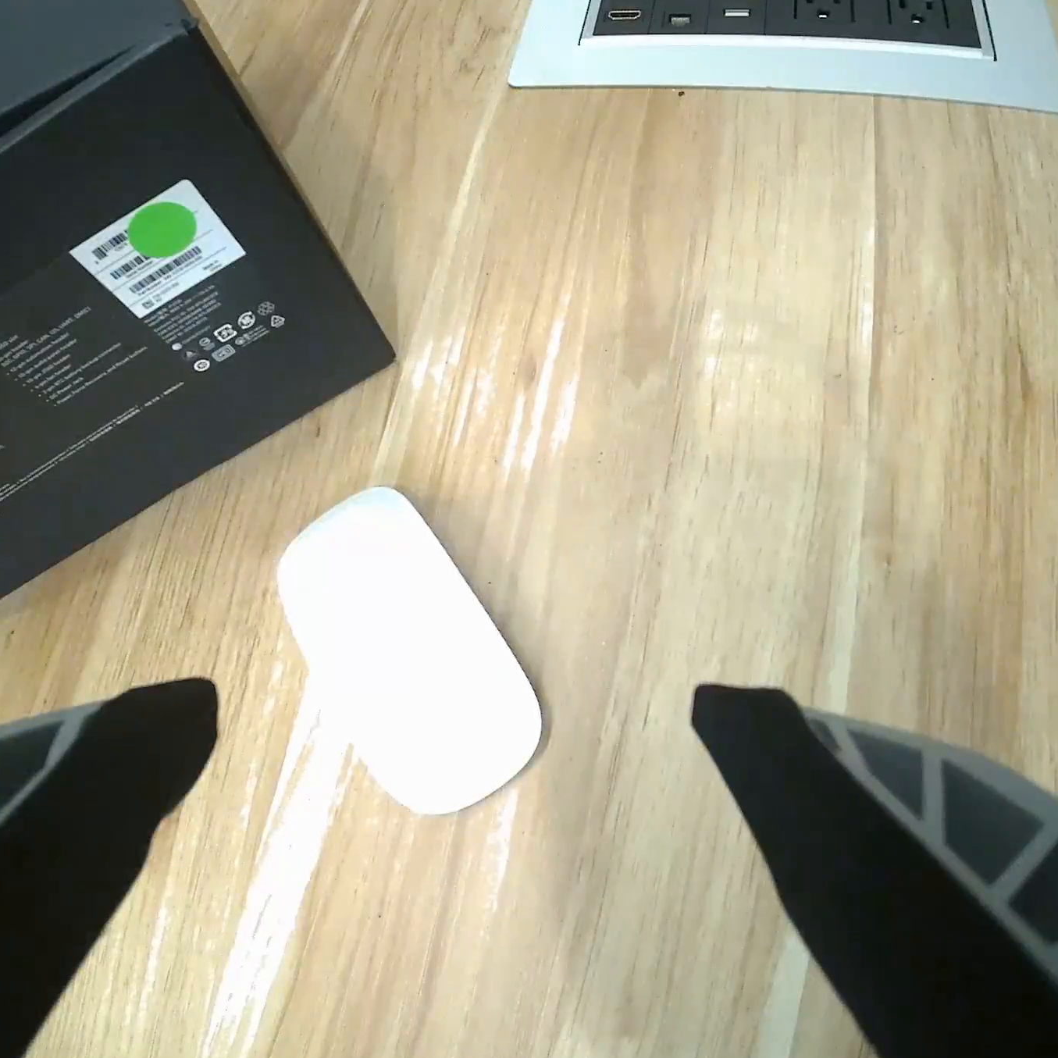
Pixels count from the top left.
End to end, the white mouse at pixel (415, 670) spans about 4 inches.
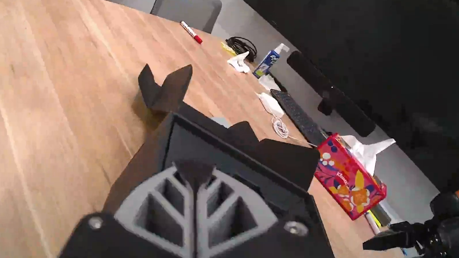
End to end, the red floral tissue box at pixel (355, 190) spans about 9 inches.
